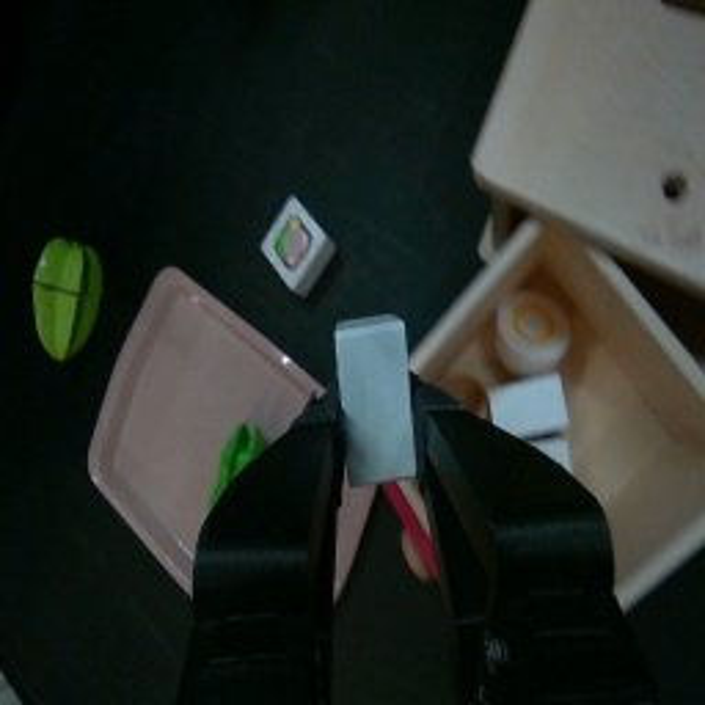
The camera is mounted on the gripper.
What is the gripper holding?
The gripper is holding a white rectangular block.

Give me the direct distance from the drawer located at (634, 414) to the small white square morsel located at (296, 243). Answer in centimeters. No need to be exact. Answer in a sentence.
I'd say 22 cm.

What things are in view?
In view are a black gripper, a pink tray, green toy-like items, white blocks, a round white item with an orange ring, a red stick-like item and an open wooden drawer.

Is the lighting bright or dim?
Dim

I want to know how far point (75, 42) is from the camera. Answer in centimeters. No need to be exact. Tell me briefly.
41 cm from the camera.

